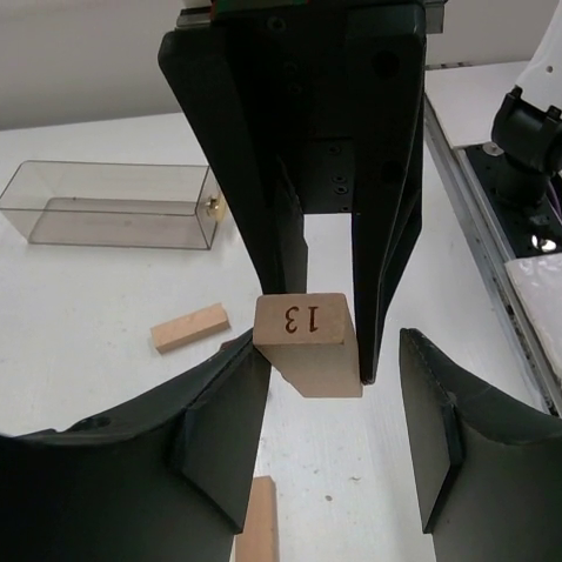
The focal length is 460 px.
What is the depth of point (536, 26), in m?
0.72
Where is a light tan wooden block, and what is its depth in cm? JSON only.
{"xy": [180, 332], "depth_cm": 46.4}
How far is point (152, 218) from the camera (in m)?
0.51
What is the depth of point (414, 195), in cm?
18.4
